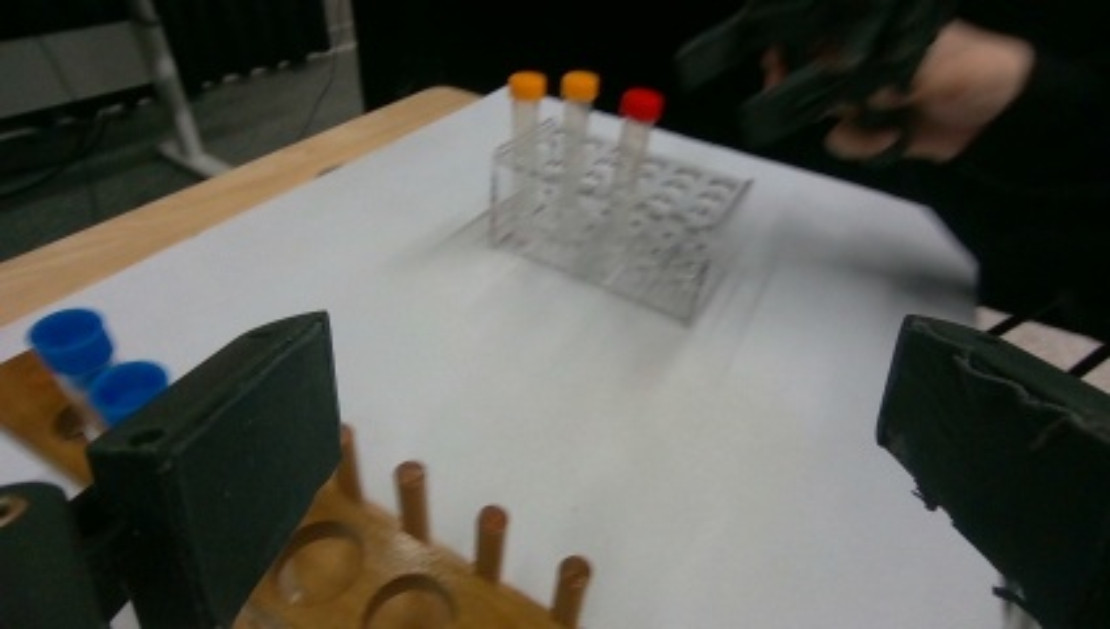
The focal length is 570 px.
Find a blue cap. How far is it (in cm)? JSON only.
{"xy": [66, 336], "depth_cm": 15.2}
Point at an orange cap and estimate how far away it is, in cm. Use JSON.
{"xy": [579, 79], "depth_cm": 35.1}
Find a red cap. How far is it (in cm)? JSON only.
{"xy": [642, 100], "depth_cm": 31.2}
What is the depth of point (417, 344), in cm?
33.1
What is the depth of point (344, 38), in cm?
258.8
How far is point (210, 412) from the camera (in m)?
0.060
